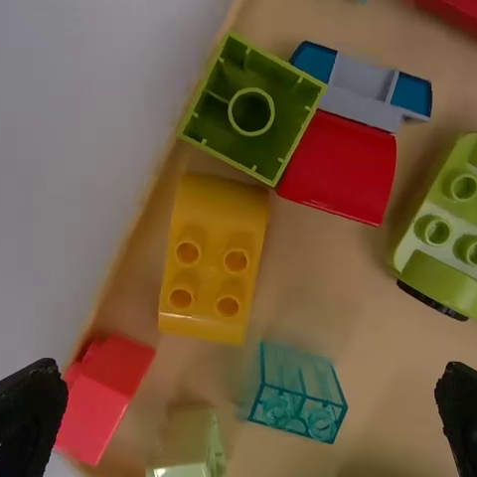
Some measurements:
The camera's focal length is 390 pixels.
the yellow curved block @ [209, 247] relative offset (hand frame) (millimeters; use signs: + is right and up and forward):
[-14, 13, 48]
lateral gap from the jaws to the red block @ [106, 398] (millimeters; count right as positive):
-50
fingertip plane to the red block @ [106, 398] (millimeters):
27
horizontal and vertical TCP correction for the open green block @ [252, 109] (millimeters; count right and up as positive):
[1, 57]
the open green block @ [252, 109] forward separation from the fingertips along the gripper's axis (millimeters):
52
